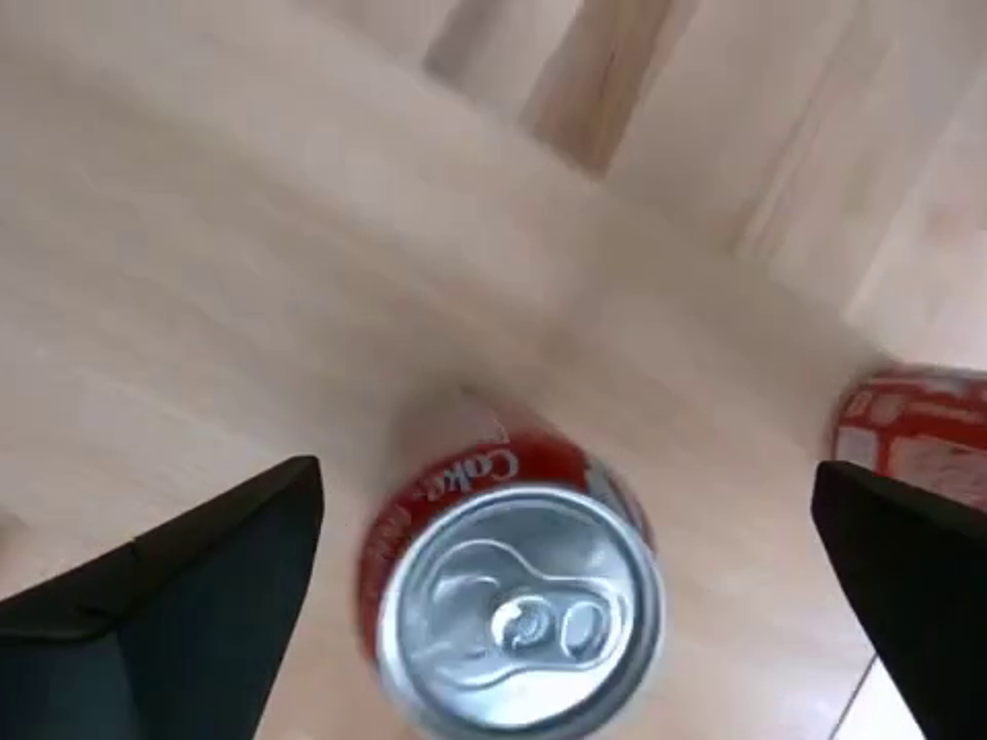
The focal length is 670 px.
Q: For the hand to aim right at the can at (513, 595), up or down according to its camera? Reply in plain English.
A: The answer is down.
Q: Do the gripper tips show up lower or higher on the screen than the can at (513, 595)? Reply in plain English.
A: In the photo, the gripper tips appear higher than the can at (513, 595).
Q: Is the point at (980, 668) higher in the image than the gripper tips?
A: No.
